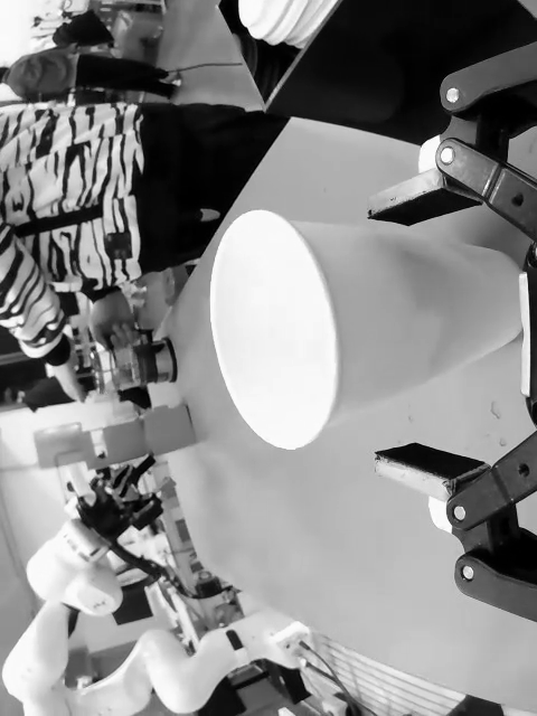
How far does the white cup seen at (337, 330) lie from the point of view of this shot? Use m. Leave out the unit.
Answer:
0.114
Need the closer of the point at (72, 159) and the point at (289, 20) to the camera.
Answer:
point at (289, 20)
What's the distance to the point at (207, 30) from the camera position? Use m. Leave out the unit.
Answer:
2.282
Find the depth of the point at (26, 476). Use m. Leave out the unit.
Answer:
5.412
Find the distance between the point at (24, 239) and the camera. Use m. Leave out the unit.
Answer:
0.502
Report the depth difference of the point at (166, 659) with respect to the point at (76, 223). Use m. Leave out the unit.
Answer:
0.196
